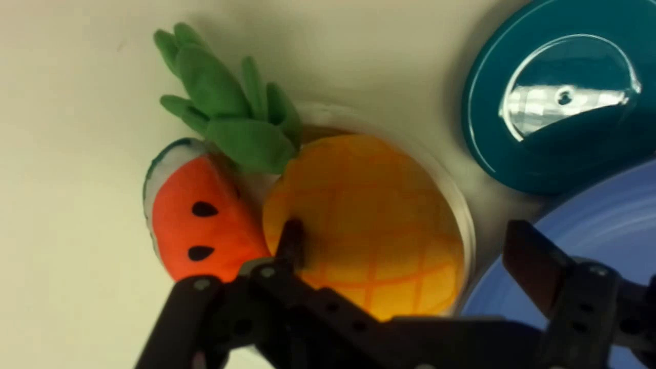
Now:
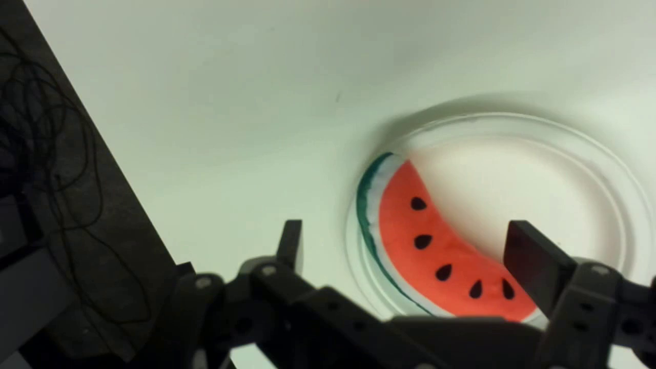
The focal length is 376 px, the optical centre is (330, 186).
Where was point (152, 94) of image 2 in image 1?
out of view
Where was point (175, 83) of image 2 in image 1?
out of view
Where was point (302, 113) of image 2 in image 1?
[74, 49]
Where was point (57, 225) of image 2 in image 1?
out of view
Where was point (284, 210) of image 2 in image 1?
[35, 162]
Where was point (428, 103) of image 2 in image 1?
hidden
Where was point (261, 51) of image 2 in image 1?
out of view
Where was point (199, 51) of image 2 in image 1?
out of view
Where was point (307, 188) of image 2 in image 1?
[68, 143]
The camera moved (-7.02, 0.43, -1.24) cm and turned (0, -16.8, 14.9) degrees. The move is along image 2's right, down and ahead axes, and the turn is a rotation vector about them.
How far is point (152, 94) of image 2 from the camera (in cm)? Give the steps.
Same point in image 1: out of view, so can't triangulate
Depth ~ 27.8 cm
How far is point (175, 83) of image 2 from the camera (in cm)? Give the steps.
Same point in image 1: out of view, so can't triangulate
Depth ~ 26.9 cm
